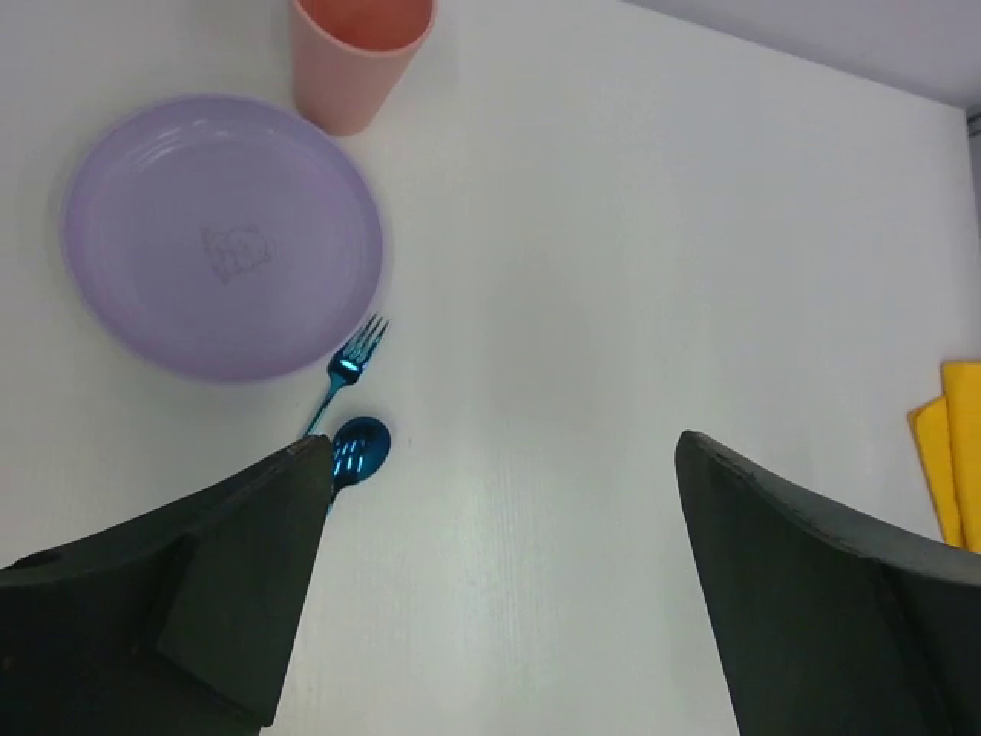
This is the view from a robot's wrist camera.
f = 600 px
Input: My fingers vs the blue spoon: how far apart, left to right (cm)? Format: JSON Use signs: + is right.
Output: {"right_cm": -10}
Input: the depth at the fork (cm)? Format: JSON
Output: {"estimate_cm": 44}
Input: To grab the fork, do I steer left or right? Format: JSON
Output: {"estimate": "left"}
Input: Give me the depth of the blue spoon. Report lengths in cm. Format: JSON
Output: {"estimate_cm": 41}
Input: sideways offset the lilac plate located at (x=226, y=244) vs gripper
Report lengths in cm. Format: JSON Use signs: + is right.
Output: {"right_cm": -19}
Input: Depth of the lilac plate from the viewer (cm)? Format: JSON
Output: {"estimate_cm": 41}
